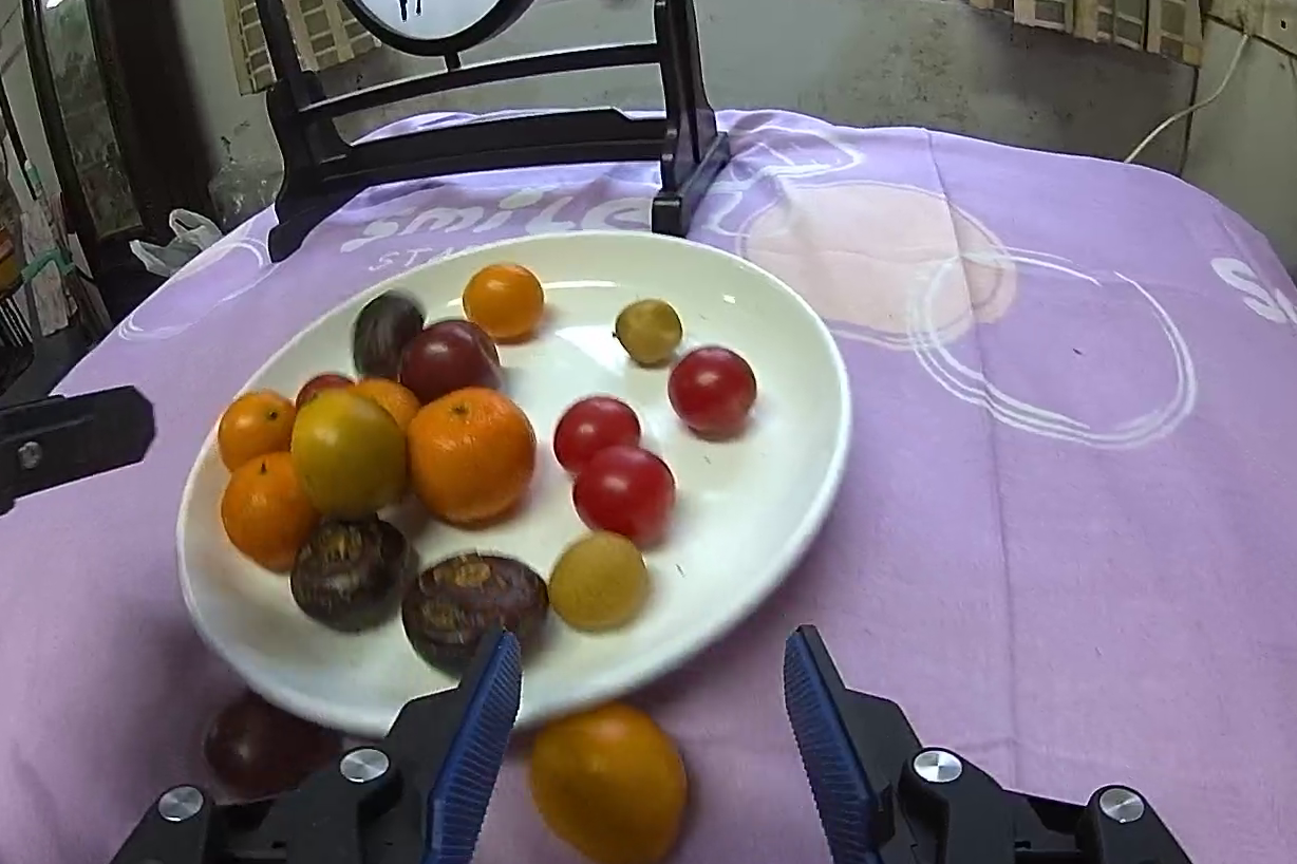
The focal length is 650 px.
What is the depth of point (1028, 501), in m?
0.200
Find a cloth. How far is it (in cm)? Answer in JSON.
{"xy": [1128, 531], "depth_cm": 18.3}
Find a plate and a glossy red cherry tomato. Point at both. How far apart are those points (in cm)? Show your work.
Plate: pixel (758, 493), depth: about 20.9 cm
Glossy red cherry tomato: pixel (624, 493), depth: about 19.1 cm
Offset in the image plane: about 4.2 cm
Depth offset = 20.9 - 19.1 = 1.8 cm
Distance = sqrt(offset in the image plane^2 + depth offset^2) = sqrt(4.2^2 + 1.8^2) = 4.6 cm
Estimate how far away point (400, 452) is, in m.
0.193
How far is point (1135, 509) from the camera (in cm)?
18.8
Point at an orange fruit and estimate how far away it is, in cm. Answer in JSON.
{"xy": [606, 780], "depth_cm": 13.0}
